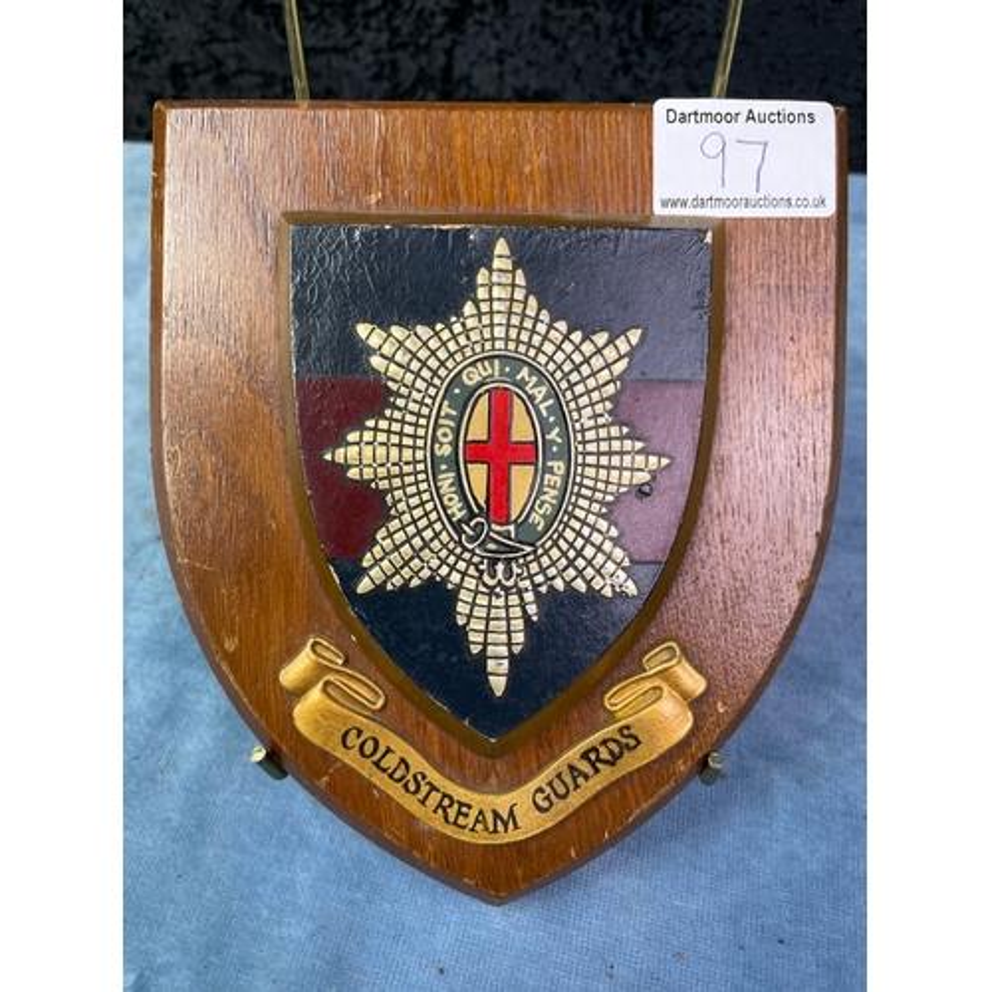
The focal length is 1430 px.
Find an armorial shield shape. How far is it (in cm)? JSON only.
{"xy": [485, 459], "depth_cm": 31.6}
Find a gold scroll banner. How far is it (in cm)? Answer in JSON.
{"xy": [491, 812], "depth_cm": 32.3}
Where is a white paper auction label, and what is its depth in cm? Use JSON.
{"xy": [744, 157], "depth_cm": 31.6}
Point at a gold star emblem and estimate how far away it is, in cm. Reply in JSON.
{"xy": [498, 461], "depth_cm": 31.6}
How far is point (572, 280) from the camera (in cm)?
31.7
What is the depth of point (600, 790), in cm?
32.4
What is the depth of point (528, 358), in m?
0.316
